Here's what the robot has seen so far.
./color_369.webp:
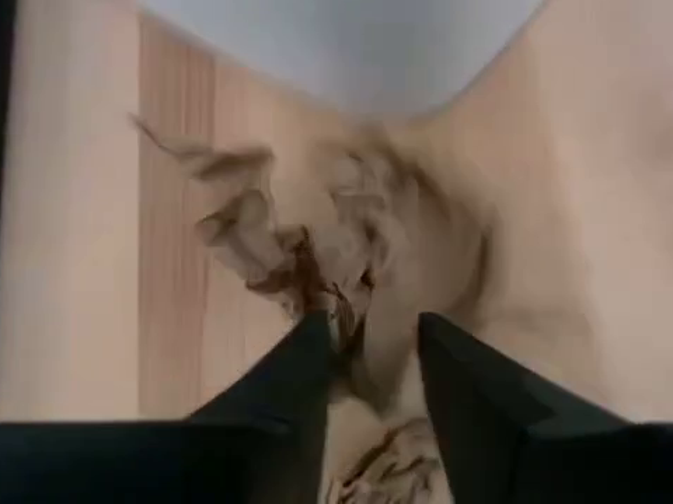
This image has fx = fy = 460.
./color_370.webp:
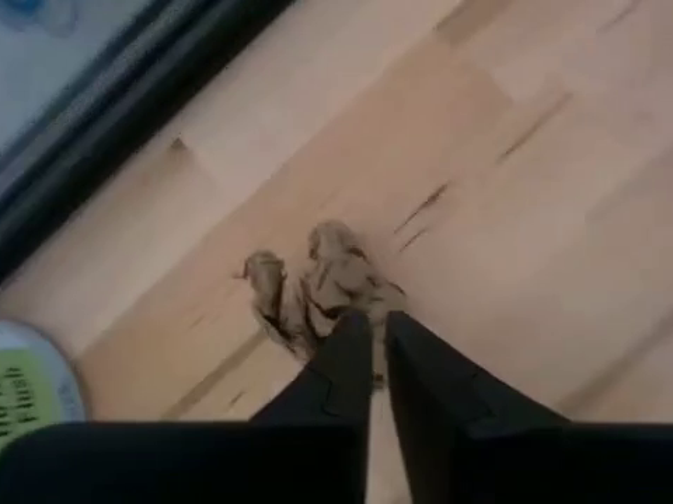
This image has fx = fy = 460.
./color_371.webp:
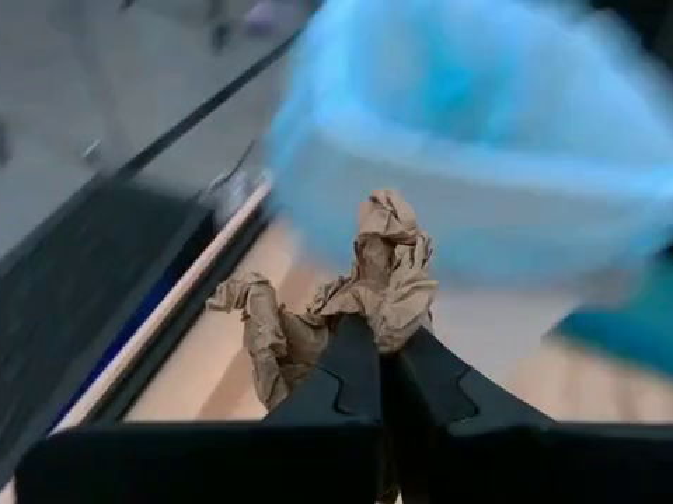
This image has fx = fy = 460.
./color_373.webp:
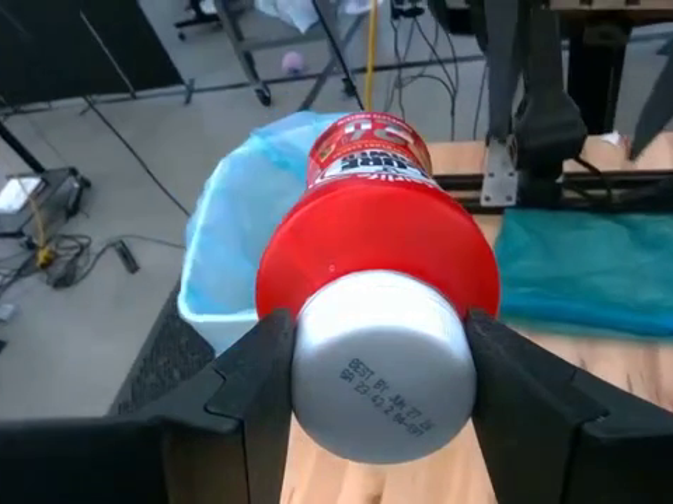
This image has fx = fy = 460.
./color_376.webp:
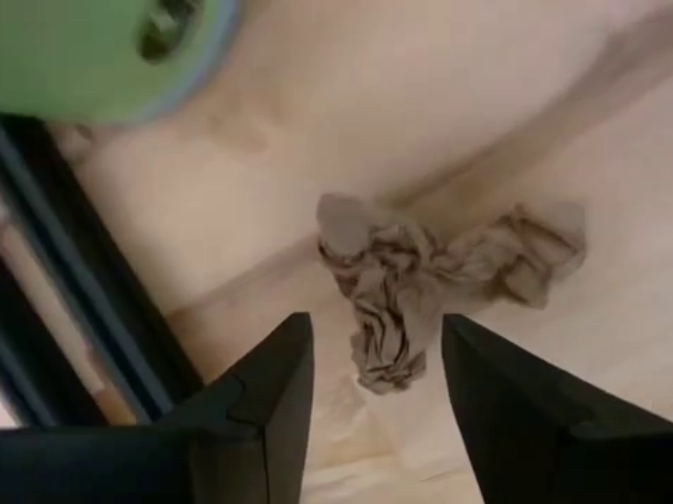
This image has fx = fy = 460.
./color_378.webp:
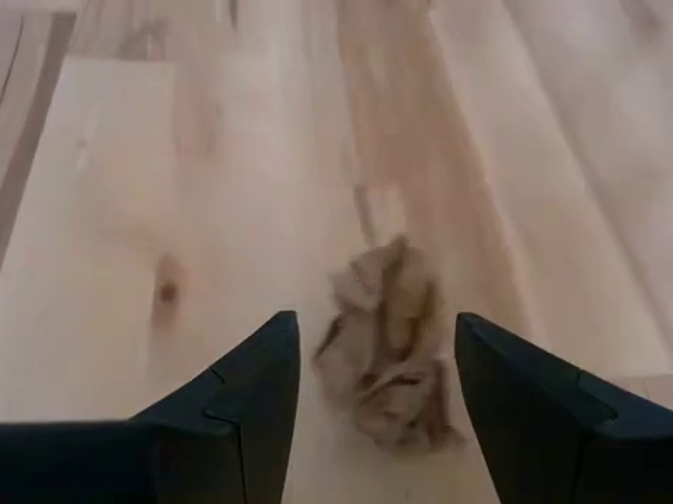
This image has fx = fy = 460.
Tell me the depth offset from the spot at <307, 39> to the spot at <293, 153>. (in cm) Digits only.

-3.9

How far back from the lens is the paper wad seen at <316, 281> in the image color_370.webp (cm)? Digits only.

14.7

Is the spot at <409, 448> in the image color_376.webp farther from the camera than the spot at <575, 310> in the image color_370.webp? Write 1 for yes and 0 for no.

1

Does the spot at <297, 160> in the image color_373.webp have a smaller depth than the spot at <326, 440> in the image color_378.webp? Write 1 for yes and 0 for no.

0

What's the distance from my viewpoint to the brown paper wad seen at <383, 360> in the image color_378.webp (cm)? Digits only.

12.6

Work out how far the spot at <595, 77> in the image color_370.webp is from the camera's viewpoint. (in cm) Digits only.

15.2

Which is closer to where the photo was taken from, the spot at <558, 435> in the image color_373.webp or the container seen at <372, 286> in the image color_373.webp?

spot at <558, 435> in the image color_373.webp

